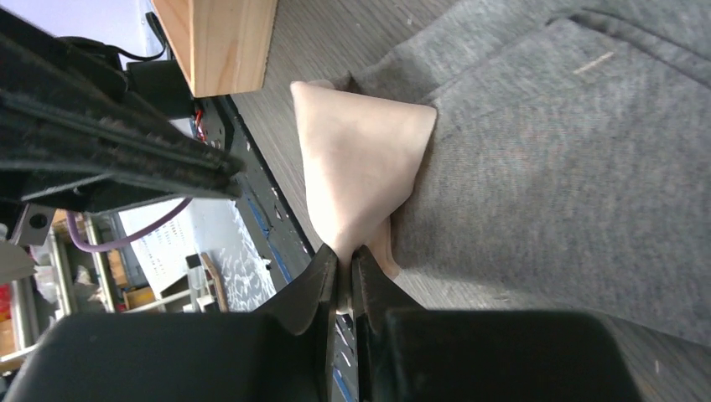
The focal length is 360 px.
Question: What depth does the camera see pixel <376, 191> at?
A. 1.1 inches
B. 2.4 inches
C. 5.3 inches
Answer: C

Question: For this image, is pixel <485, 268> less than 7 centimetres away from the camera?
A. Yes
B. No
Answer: B

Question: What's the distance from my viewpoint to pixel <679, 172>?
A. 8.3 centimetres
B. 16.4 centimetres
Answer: A

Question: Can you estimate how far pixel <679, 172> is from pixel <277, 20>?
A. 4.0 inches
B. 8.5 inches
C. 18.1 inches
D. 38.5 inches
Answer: B

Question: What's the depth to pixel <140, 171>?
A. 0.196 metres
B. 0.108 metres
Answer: B

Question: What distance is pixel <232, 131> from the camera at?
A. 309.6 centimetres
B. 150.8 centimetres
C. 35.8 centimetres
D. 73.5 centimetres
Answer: C

